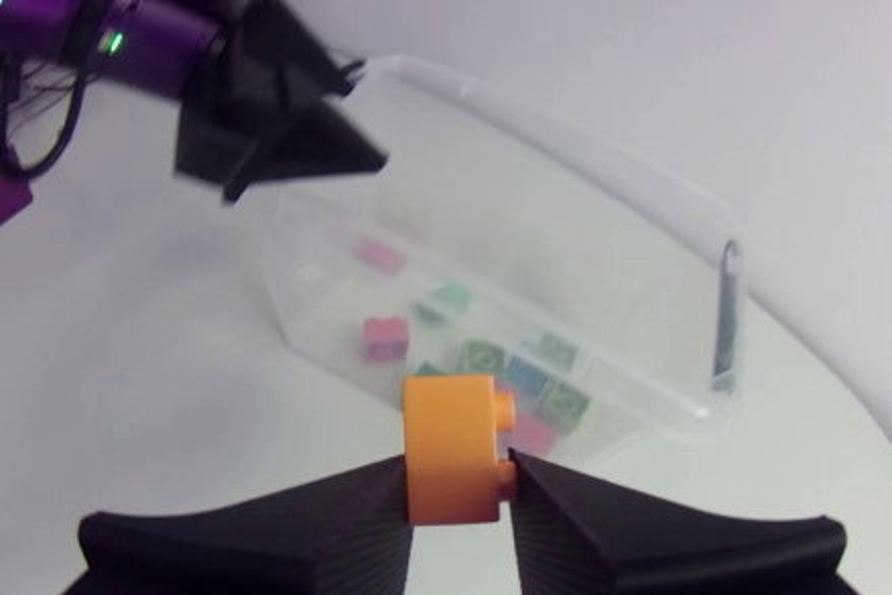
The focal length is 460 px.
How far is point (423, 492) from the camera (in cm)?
9.2
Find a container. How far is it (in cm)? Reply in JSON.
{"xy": [508, 226], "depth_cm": 35.1}
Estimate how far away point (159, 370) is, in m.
0.298
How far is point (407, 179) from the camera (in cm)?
36.0
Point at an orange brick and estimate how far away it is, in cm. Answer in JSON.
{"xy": [452, 447], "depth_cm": 9.2}
